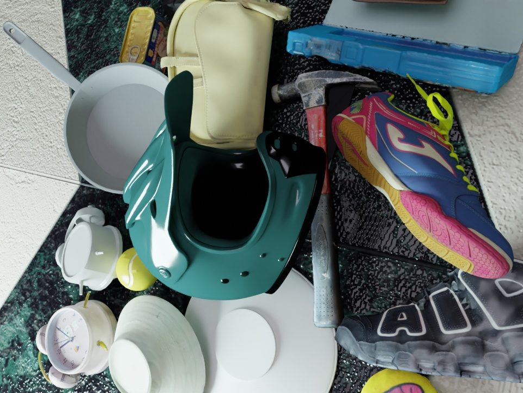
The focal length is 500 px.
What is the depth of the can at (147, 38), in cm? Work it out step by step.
Edge pixels: (150, 7), (139, 63)
Real size parallel to the image plane ≈ 9.3 cm
Size in the image = √((150 − 139)² + (63 − 7)²) = 57 px
Depth = focal length × real size ÷ size in the image = 500 × 9.3 ÷ 57 = 81.6 cm
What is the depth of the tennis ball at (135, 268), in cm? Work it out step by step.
Edge pixels: (120, 254), (146, 289)
Real size parallel to the image plane ≈ 6.5 cm
Size in the image = √((146 − 120)² + (289 − 254)²) = 44 px
Depth = focal length × real size ÷ size in the image = 500 × 6.5 ÷ 44 = 73.9 cm
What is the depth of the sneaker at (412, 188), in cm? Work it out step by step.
Edge pixels: (364, 97), (512, 266)
Real size parallel to the image plane ≈ 22.8 cm
Size in the image = √((512 − 364)² + (266 − 97)²) = 225 px
Depth = focal length × real size ÷ size in the image = 500 × 22.8 ÷ 225 = 50.7 cm
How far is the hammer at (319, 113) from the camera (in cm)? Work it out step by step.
Edge pixels: (359, 74), (317, 327)
Real size parallel to the image plane ≈ 32.2 cm
Size in the image = √((359 − 317)² + (327 − 74)²) = 256 px
Depth = focal length × real size ÷ size in the image = 500 × 32.2 ÷ 256 = 62.9 cm
